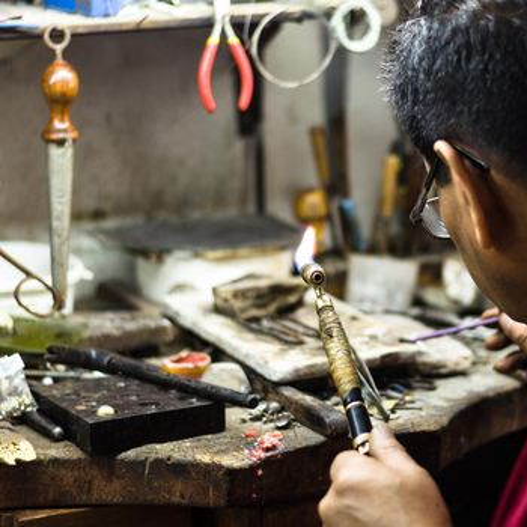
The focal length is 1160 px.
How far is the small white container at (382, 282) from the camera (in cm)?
379.5
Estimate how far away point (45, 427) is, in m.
2.357
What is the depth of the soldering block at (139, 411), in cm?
234.2
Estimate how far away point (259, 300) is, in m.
2.936
